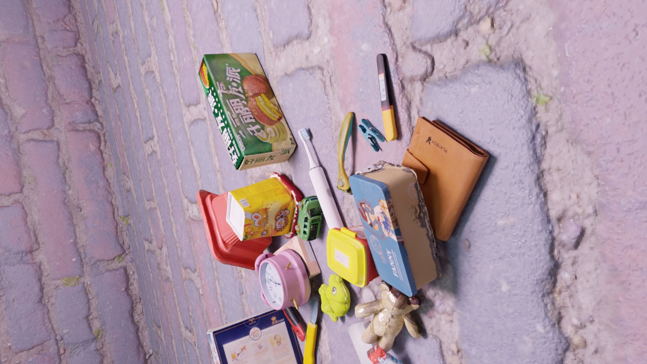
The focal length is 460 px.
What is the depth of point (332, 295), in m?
0.836
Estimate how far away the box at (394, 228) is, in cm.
62.2
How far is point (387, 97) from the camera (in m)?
0.648
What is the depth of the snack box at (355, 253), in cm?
71.4
